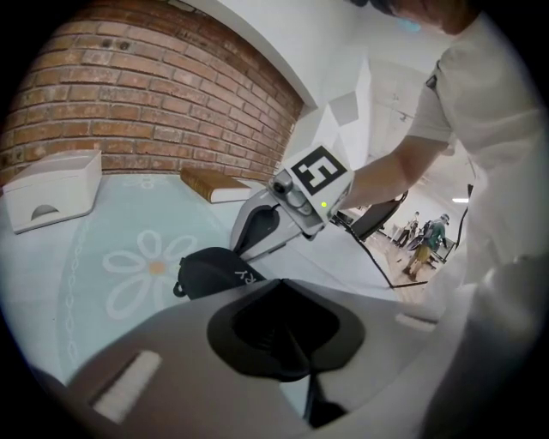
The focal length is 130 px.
Estimate the real-world distance between the spot at (265, 162) and the case at (214, 271).
A: 0.886 m
B: 0.538 m
Answer:
A
How far back from the case at (214, 271) is the brown book at (215, 184) along the optical axis?
A: 0.932 m
B: 0.462 m
C: 0.229 m
D: 1.878 m
Answer:
C
the depth at the spot at (271, 222)?
A: 0.117 m
B: 0.355 m
C: 0.618 m
D: 0.204 m
Answer:
D
